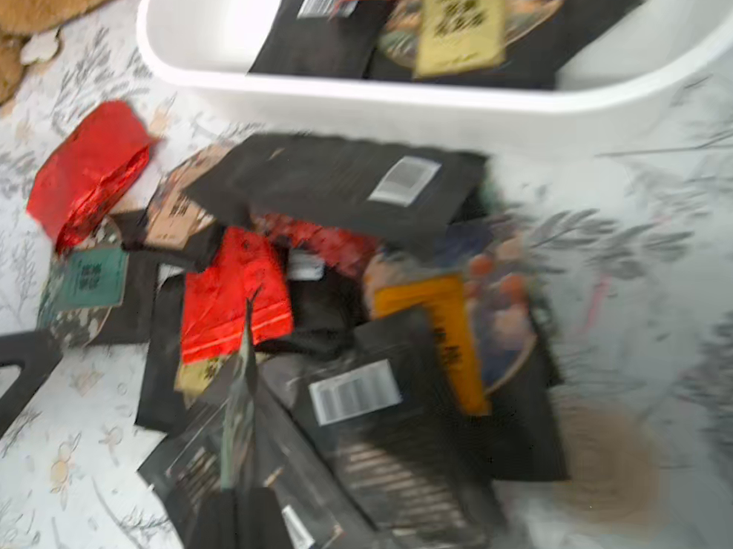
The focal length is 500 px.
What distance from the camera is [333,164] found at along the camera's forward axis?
22.1 centimetres

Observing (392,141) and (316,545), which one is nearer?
(316,545)

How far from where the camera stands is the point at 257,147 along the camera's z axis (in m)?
0.25

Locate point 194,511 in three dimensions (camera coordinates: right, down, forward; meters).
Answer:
(-0.052, 0.067, 0.148)

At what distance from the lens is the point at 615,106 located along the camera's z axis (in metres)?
0.17

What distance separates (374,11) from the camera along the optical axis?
0.835 ft

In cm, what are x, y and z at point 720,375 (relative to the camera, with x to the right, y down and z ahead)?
(11.2, 3.0, 20.6)

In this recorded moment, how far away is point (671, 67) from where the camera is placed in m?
0.17

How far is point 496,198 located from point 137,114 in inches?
8.88

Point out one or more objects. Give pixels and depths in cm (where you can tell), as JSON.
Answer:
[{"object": "green tea bag", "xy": [242, 396]}, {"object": "box", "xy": [302, 96], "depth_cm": 19.8}]

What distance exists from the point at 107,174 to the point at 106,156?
1.1 cm

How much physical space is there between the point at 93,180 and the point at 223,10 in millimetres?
125

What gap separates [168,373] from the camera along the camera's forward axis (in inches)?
9.59

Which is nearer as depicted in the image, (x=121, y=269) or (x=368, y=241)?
(x=368, y=241)

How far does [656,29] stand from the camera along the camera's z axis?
0.768 feet

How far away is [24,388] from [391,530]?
15.8 centimetres

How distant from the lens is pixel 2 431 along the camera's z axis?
0.587 feet
